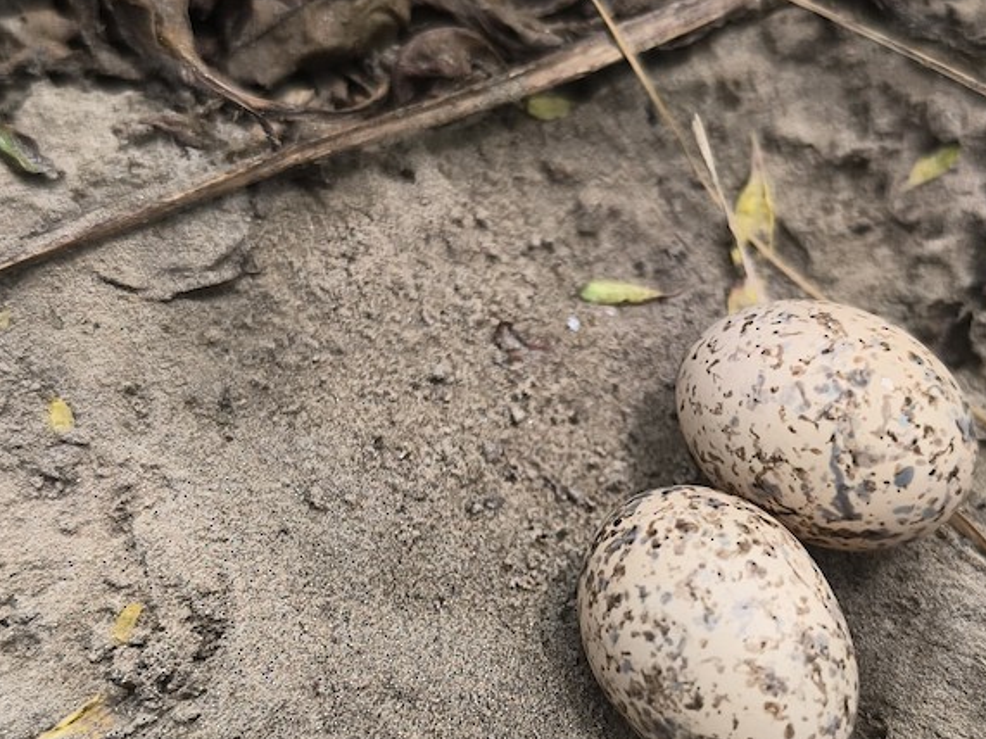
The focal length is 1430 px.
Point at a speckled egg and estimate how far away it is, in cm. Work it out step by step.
Pixel: (827, 423)
Endpoints: (684, 361), (969, 486)
Apparent size = sqrt((969 - 684)**2 + (486 - 361)**2) = 311 px
True size ~ 3.2 cm
Distance = focal length * true size / apparent size = 1430 * 3.2 / 311 = 14.7 cm
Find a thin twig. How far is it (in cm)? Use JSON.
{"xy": [947, 71], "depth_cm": 17.2}
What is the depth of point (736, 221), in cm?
17.1
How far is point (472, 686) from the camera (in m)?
0.146
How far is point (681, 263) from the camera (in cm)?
17.0
